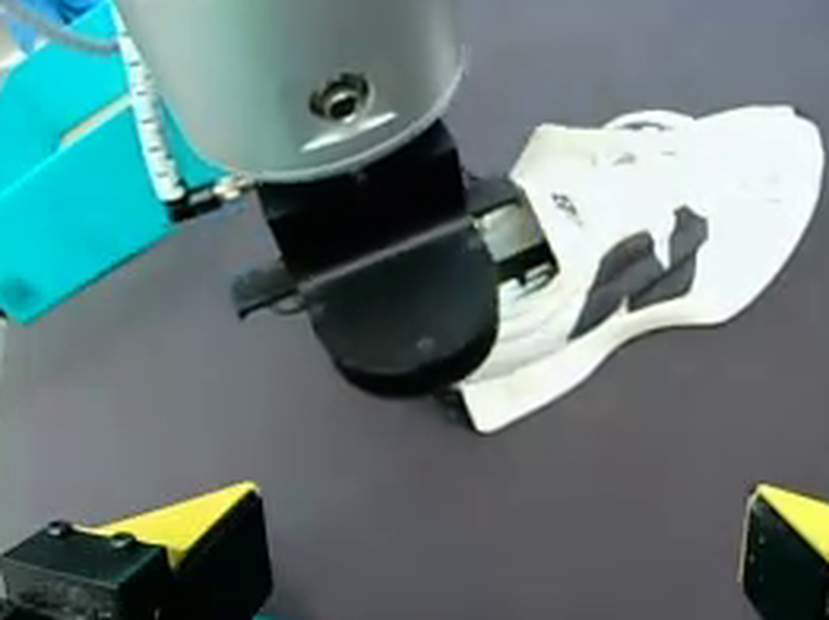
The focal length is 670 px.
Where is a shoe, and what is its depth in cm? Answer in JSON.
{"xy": [666, 213], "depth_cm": 34.7}
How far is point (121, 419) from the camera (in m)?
0.462
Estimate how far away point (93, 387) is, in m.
0.494
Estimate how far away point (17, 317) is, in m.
0.566
